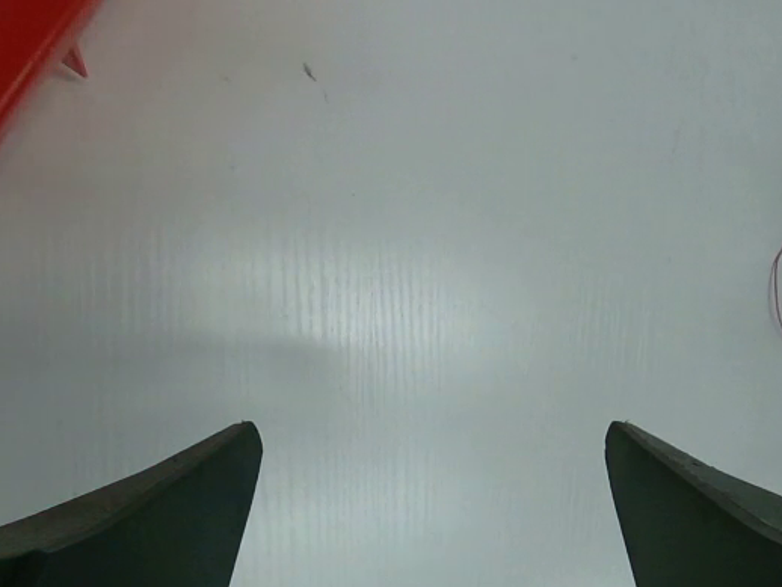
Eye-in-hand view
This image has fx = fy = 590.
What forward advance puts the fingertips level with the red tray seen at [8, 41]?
2.7 inches
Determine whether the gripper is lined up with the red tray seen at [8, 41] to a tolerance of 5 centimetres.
No
